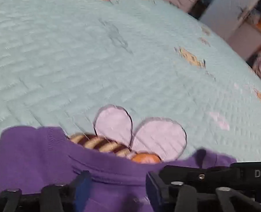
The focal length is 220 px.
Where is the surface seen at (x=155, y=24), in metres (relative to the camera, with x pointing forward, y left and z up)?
(0.631, -0.077, 0.250)

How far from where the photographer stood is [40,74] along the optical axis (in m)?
0.214

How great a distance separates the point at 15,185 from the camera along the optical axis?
0.113 metres

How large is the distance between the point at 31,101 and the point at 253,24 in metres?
3.042

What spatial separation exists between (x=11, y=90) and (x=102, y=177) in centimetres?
11.4

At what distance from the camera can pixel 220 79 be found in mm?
597

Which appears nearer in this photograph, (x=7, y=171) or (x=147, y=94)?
(x=7, y=171)

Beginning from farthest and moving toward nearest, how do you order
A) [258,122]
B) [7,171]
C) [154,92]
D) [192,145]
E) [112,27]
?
[258,122], [112,27], [154,92], [192,145], [7,171]

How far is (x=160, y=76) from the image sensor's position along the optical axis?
1.208 ft

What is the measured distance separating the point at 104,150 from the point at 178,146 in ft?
0.333

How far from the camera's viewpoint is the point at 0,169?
0.372ft

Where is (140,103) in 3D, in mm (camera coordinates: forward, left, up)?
(274, -13, 4)

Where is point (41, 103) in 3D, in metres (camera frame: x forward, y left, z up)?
(0.188, 0.081, 0.003)

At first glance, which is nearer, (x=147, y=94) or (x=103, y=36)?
(x=147, y=94)

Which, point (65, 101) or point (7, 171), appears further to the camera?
point (65, 101)

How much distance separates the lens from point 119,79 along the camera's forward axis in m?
0.291

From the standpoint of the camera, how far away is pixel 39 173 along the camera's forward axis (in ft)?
0.423

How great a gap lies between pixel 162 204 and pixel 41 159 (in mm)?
87

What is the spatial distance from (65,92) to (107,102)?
4.9 cm

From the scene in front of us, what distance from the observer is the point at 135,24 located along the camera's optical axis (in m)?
0.523

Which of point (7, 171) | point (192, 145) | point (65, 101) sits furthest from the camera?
point (192, 145)

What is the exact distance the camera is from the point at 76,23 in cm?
35.3

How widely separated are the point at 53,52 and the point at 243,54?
2.697 meters
